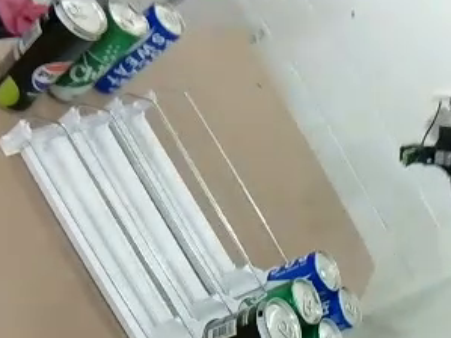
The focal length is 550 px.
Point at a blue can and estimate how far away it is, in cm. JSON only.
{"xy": [340, 307], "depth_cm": 60.6}
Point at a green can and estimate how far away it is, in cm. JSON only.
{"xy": [128, 27], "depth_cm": 51.7}
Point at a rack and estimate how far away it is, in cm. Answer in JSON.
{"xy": [153, 252], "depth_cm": 60.1}
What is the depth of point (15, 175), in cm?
50.3
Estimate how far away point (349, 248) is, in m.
1.061
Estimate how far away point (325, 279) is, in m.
0.599
